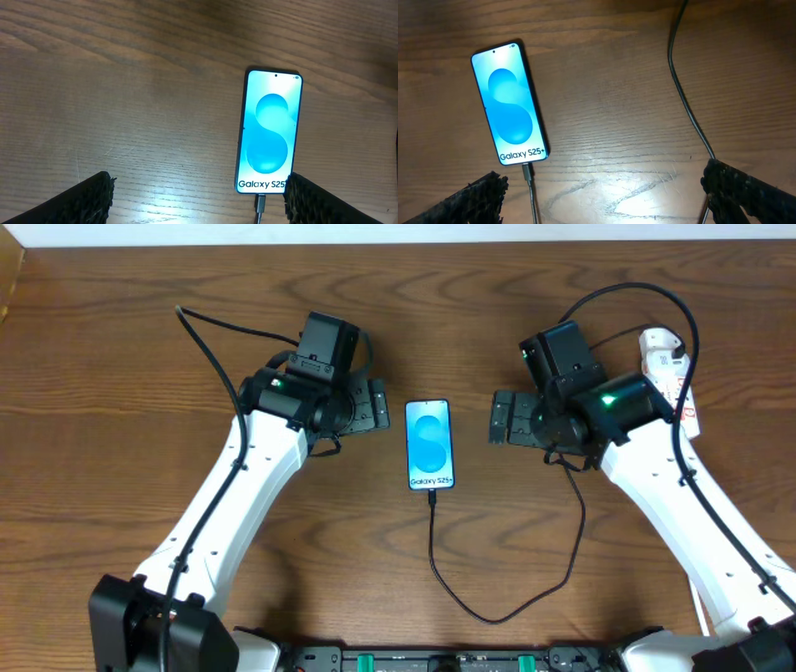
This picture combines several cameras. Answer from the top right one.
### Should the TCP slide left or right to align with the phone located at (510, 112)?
Left

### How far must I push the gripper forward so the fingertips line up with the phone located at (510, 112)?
17.1 centimetres

